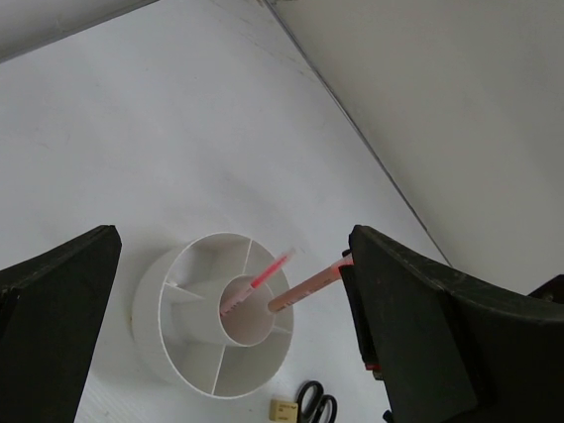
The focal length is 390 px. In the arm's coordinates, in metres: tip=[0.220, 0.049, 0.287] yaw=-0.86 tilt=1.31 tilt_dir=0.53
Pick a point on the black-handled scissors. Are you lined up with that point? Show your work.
Black-handled scissors: pixel (316, 402)
Spot straight below the gripper: (74, 296)
Offset right in the picture ~ 0.306 m
Offset up in the picture ~ -0.114 m
Picture right, in the arm's axes = (cos(yaw), sin(yaw)) = (cos(-0.86), sin(-0.86)) = (0.652, -0.758)
Picture up, in the arm's axes = (-sin(yaw), cos(yaw)) = (0.758, 0.652)
Move = offset right * picture right + offset up * picture up = 0.306 * (0.652, -0.758) + (-0.114) * (0.758, 0.652) = (0.113, -0.306) m
Goal = tip + move = (0.220, 0.049) + (0.113, -0.306) = (0.333, -0.257) m
Length of the move = sqrt(0.113**2 + (-0.306)**2) = 0.326 m
Lined up (within 0.02 m)? 0.326 >= 0.02, so no
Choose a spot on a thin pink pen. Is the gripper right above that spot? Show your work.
Thin pink pen: pixel (232, 301)
Spot straight below the gripper: (74, 296)
Offset right in the picture ~ 0.120 m
Offset up in the picture ~ -0.005 m
Picture right, in the arm's axes = (cos(yaw), sin(yaw)) = (cos(-0.86), sin(-0.86)) = (0.652, -0.758)
Picture up, in the arm's axes = (-sin(yaw), cos(yaw)) = (0.758, 0.652)
Move = offset right * picture right + offset up * picture up = 0.120 * (0.652, -0.758) + (-0.005) * (0.758, 0.652) = (0.074, -0.094) m
Goal = tip + move = (0.220, 0.049) + (0.074, -0.094) = (0.294, -0.045) m
Length of the move = sqrt(0.074**2 + (-0.094)**2) = 0.120 m
Lined up (within 0.02 m)? 0.120 >= 0.02, so no
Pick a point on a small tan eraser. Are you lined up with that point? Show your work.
Small tan eraser: pixel (284, 408)
Spot straight below the gripper: (74, 296)
Offset right in the picture ~ 0.250 m
Offset up in the picture ~ -0.115 m
Picture right, in the arm's axes = (cos(yaw), sin(yaw)) = (cos(-0.86), sin(-0.86)) = (0.652, -0.758)
Picture up, in the arm's axes = (-sin(yaw), cos(yaw)) = (0.758, 0.652)
Move = offset right * picture right + offset up * picture up = 0.250 * (0.652, -0.758) + (-0.115) * (0.758, 0.652) = (0.076, -0.264) m
Goal = tip + move = (0.220, 0.049) + (0.076, -0.264) = (0.296, -0.215) m
Length of the move = sqrt(0.076**2 + (-0.264)**2) = 0.275 m
Lined up (within 0.02 m)? 0.275 >= 0.02, so no
